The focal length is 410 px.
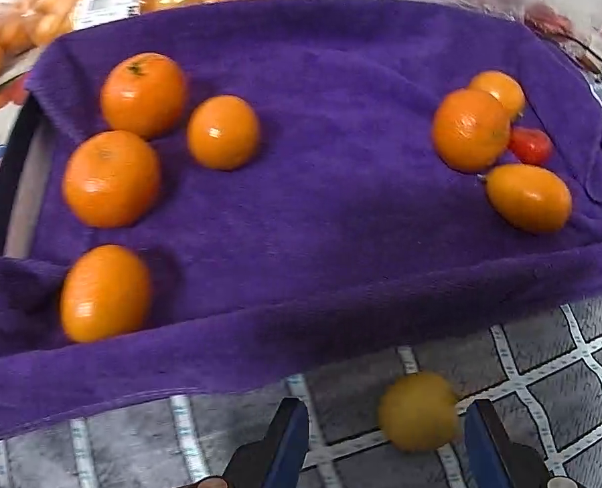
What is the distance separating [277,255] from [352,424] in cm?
6.9

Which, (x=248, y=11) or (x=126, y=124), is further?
(x=248, y=11)

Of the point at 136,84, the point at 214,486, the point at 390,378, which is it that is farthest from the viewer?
the point at 136,84

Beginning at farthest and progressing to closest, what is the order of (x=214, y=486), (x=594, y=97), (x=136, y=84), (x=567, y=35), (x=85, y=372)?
(x=567, y=35)
(x=594, y=97)
(x=136, y=84)
(x=85, y=372)
(x=214, y=486)

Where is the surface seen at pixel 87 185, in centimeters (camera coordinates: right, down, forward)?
(-8.3, -2.5, 14.4)

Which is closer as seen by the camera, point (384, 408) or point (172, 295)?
point (384, 408)

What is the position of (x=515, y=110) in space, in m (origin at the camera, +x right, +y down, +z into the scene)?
(0.116, -0.081, 0.203)

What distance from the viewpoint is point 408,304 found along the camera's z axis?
0.400 ft

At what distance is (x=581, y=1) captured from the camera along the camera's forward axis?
31.4 centimetres

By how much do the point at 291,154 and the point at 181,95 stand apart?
0.202ft

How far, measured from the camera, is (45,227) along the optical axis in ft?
0.519

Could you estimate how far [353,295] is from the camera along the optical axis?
11.8cm

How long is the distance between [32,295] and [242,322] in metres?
0.090

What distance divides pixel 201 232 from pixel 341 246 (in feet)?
0.187

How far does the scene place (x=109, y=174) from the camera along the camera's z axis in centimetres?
14.5

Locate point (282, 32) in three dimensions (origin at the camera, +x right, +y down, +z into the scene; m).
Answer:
(-0.017, -0.131, 0.231)

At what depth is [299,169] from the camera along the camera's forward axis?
18.6 centimetres

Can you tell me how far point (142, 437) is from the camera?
123mm

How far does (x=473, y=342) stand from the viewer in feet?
0.490

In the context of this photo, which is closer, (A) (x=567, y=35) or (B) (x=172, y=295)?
(B) (x=172, y=295)

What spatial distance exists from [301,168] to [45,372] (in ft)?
0.436

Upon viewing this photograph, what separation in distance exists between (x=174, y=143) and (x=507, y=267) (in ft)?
0.513

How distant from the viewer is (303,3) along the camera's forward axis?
226 mm
